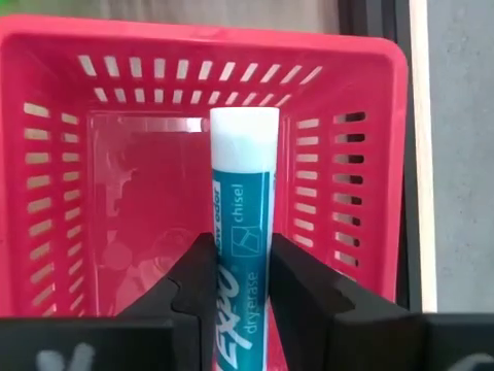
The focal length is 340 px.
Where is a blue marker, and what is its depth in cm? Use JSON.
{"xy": [241, 216], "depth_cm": 8.3}
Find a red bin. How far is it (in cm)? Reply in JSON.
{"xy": [43, 196], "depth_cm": 10.3}
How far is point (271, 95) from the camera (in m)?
0.13
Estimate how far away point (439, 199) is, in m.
0.53
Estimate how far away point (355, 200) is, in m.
0.12
